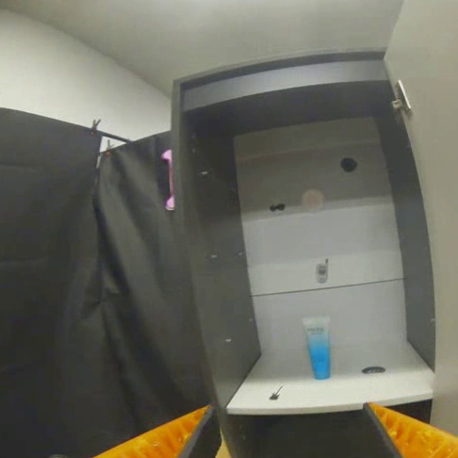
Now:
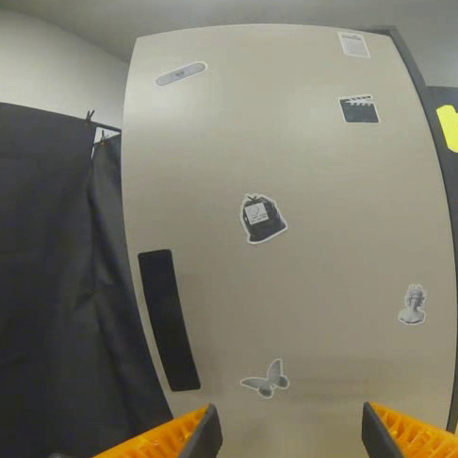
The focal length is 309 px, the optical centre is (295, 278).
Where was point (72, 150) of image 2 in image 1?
[78, 158]
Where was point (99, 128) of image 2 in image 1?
[105, 137]
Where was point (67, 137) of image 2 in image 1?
[73, 145]
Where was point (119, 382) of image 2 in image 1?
[125, 389]
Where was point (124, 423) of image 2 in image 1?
[130, 427]
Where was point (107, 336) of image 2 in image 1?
[114, 344]
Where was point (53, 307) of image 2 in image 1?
[60, 314]
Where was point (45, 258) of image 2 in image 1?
[52, 266]
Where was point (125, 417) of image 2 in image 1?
[131, 422]
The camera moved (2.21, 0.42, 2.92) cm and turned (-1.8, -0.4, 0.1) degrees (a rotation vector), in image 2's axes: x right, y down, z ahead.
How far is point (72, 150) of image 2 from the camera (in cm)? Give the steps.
Same point in image 1: (78, 158)
Lens distortion: too large to triangulate
Estimated depth ≈ 91.0 cm
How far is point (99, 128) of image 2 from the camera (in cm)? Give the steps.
Same point in image 1: (105, 137)
Lens distortion: too large to triangulate
Estimated depth ≈ 106.4 cm
